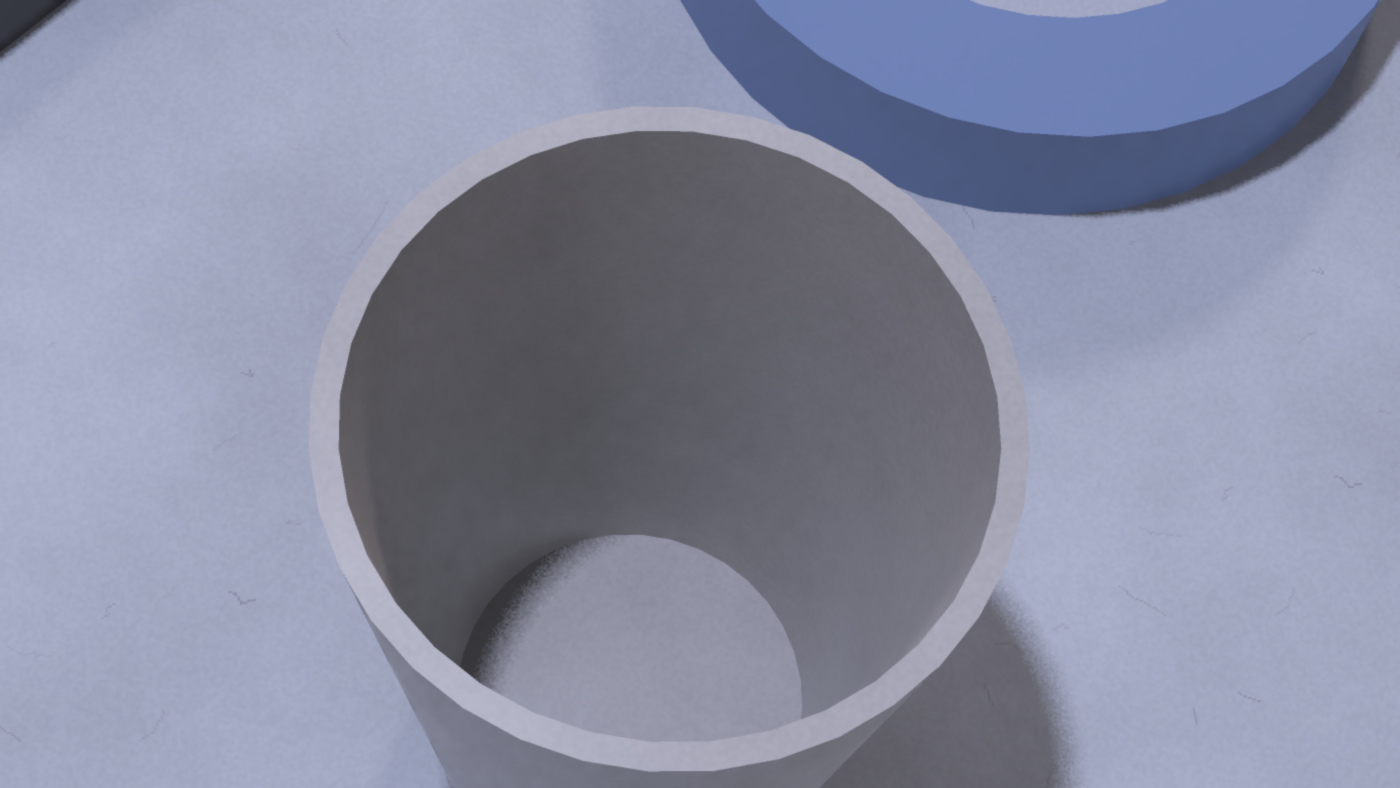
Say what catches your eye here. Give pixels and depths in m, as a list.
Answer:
- cup (665, 453): 0.366 m

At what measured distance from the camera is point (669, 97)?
16.49 inches

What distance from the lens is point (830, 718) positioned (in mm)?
280

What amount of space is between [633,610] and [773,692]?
22 mm

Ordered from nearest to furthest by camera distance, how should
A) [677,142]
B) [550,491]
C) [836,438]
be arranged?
[677,142] < [836,438] < [550,491]

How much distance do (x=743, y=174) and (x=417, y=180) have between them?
11.0cm

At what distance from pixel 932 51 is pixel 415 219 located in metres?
0.120

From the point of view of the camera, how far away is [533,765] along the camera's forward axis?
11.38 inches

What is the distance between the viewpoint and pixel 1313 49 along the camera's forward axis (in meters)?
0.402

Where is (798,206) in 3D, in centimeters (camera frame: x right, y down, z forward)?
(1.1, -2.1, 31.2)

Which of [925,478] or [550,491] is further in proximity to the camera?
[550,491]

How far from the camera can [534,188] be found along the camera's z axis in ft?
1.012

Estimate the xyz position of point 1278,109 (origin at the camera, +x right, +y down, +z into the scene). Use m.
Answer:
(0.084, -0.041, 0.408)

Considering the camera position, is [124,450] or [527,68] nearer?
[124,450]

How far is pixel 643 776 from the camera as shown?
28.0 centimetres

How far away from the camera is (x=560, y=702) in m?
0.376

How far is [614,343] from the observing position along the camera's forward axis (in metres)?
0.342

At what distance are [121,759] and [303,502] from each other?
0.043 metres
